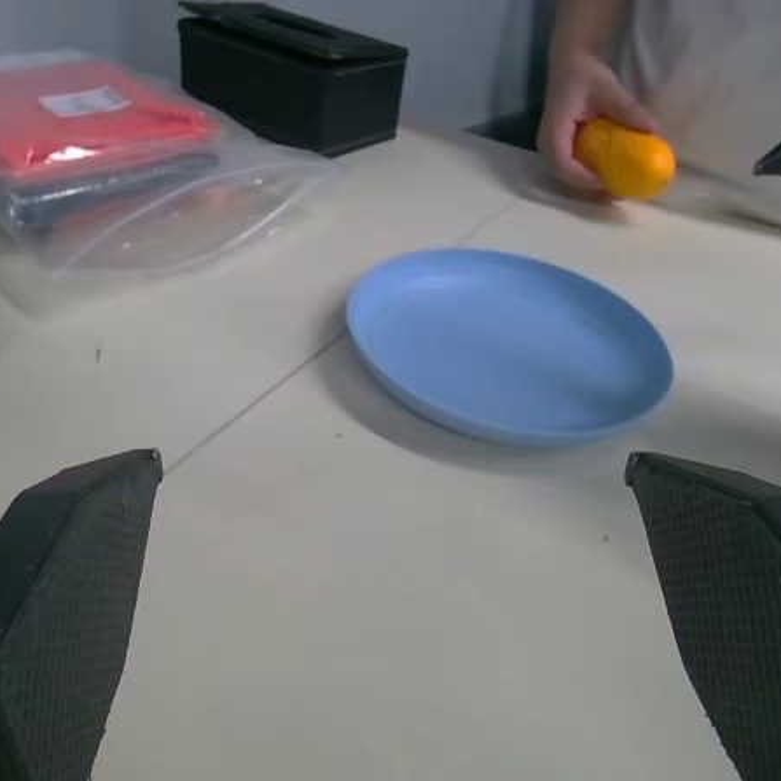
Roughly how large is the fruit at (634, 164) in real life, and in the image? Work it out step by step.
Physical size ≈ 8.8 cm
Opposite edges: (575, 145), (673, 177)
Apparent size = sqrt((673 - 575)^2 + (177 - 145)^2) = 103 px
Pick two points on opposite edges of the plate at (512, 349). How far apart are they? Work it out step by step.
Physical size ≈ 18.1 cm
Opposite edges: (348, 312), (670, 386)
Apparent size = sqrt((670 - 348)^2 + (386 - 312)^2) = 330 px
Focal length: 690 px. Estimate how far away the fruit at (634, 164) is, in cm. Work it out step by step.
Distance from the camera = focal length * physical size / apparent size = 690 * 8.8 / 103 = 59.0 cm
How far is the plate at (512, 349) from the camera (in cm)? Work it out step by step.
Distance from the camera = focal length * physical size / apparent size = 690 * 18.1 / 330 = 37.8 cm
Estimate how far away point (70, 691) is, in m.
0.069
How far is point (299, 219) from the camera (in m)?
0.519
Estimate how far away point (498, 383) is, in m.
0.386
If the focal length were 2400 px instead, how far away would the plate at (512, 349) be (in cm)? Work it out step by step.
Distance from the camera = focal length * physical size / apparent size = 2400 * 18.1 / 330 = 131.6 cm
